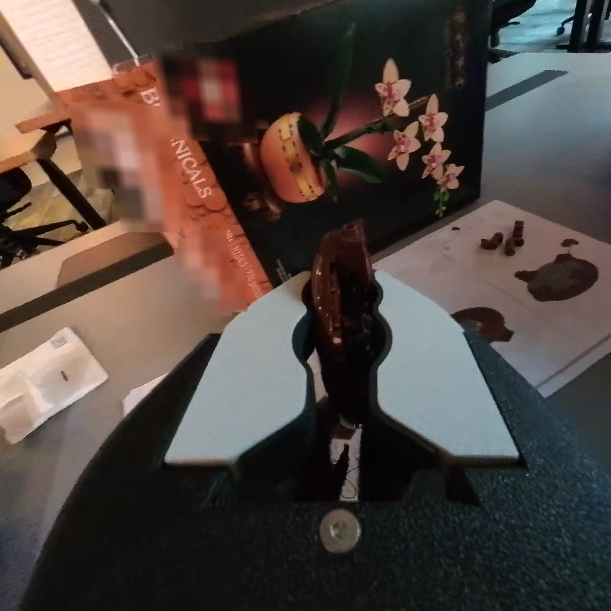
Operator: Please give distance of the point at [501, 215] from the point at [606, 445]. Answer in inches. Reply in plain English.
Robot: I'd say 8.7 inches.
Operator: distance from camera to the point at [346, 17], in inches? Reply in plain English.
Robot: About 8.0 inches.
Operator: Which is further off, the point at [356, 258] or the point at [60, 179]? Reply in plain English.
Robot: The more distant is the point at [60, 179].
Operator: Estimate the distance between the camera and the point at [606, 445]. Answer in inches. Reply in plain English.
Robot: That's 6.1 inches.
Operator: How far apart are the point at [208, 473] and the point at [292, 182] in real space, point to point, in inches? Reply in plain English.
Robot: Roughly 8.8 inches in a straight line.
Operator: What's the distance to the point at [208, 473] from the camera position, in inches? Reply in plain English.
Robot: The depth is 2.6 inches.
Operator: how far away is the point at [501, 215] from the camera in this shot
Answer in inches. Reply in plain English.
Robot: 12.0 inches from the camera.
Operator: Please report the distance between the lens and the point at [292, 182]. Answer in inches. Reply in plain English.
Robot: I'd estimate 9.9 inches.
